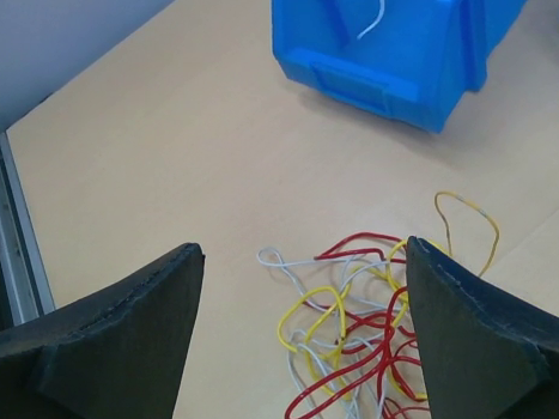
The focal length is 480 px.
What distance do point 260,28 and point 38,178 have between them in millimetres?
285

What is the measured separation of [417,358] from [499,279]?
71 mm

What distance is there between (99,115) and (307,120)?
25.5 centimetres

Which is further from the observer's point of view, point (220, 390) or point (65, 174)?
point (65, 174)

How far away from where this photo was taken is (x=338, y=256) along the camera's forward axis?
33.9cm

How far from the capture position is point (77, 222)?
1.528 ft

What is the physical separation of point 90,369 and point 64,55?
2.113 feet

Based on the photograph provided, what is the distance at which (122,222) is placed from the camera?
0.443m

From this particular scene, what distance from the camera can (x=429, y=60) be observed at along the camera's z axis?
11.29 inches

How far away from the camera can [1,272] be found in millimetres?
462

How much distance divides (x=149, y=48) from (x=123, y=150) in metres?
0.148

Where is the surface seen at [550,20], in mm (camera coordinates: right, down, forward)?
(218, -152, 356)

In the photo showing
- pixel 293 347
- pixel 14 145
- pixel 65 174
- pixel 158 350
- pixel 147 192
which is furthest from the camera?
pixel 14 145

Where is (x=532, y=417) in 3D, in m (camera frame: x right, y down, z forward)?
(0.033, 0.028, 0.061)

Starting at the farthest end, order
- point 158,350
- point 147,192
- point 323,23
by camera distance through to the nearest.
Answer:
point 147,192
point 323,23
point 158,350

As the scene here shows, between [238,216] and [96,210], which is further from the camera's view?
[96,210]

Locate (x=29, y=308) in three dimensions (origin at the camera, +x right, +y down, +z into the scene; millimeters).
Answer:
(-216, 85, 431)

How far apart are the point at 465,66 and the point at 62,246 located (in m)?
0.385

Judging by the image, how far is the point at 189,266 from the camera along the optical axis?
0.447 feet

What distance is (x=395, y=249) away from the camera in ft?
1.051

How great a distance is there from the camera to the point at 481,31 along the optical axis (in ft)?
1.016

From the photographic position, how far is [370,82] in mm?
332

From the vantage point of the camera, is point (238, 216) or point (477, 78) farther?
point (238, 216)
